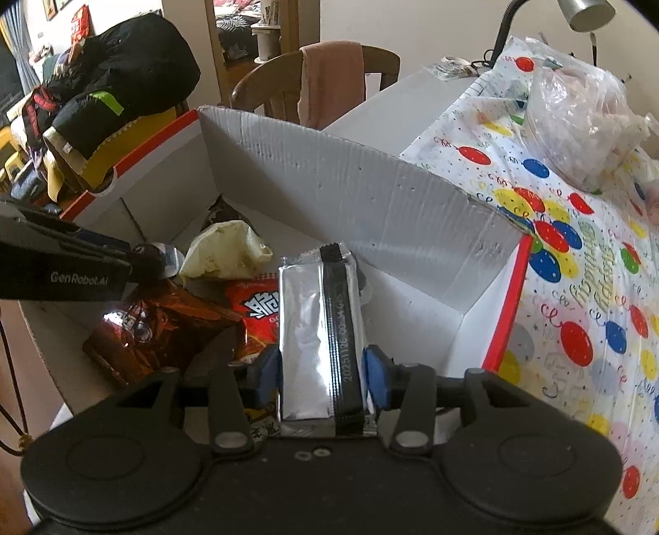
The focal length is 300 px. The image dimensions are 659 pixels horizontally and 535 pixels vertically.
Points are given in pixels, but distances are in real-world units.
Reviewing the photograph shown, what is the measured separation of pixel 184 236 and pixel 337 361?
0.222 metres

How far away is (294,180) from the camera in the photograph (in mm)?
236

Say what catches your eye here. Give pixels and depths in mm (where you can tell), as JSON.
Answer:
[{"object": "small clear-wrapped dark sweet", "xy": [173, 261]}, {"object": "pale yellow bag", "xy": [224, 253], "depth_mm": 218}, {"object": "red bag", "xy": [257, 311], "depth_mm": 201}, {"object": "pink cloth", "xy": [332, 80], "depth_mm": 583}, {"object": "silver packet", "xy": [318, 329], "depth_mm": 146}, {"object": "shiny brown bag", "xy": [152, 325], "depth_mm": 166}]

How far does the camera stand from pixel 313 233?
0.897 ft

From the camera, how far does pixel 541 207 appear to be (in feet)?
1.033

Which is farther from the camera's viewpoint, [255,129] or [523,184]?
[523,184]

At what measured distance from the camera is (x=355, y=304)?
15.6cm

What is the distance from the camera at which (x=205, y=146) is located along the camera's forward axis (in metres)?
0.255

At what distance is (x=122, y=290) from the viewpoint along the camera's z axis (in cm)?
12.5

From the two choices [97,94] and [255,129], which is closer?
[255,129]

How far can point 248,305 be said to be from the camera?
0.205 m

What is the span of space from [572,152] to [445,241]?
13.97 inches

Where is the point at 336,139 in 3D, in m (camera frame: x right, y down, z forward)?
(0.009, -0.093, 0.188)

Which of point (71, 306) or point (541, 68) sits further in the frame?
point (541, 68)

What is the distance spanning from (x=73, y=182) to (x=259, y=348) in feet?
5.482

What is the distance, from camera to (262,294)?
217 millimetres

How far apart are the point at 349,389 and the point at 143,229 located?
224 mm

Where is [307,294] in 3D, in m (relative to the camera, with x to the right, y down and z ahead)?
(-0.008, 0.008, 0.159)
